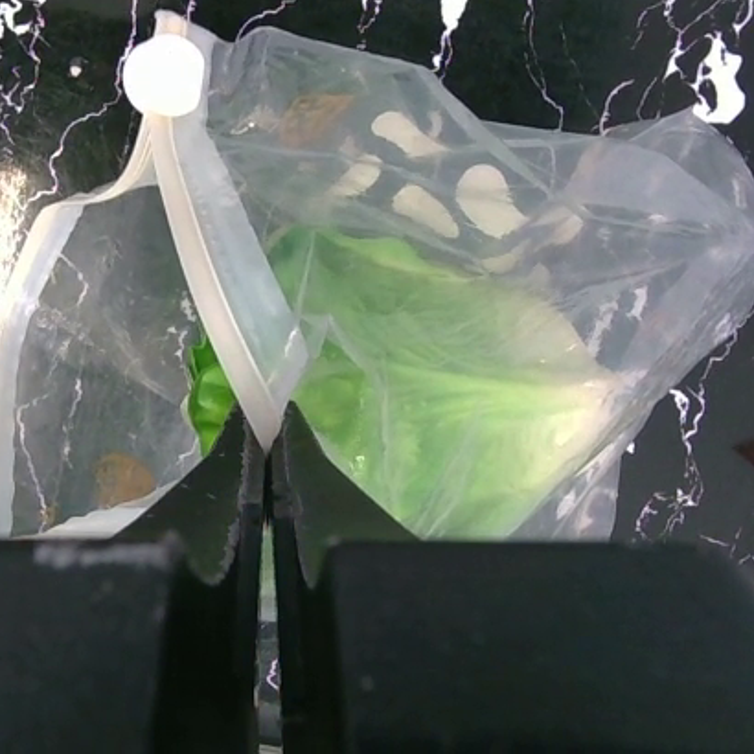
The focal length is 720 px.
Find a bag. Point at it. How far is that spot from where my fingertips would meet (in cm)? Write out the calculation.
Where the fingertips would meet: pixel (267, 414), depth ≈ 14.9 cm
Bag: pixel (475, 298), depth ≈ 33.0 cm
Ahead = object depth − fingertip depth = 33.0 − 14.9 = 18.1 cm
Right of the fingertips ≈ 9.3 cm
Down from the fingertips ≈ -2.9 cm
Distance = √(ahead² + right² + down²) = √(18.1² + 9.3² + (-2.9)²) = 20.6 cm
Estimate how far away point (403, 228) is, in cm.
32.5
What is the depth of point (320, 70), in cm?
31.5
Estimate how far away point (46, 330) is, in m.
0.326
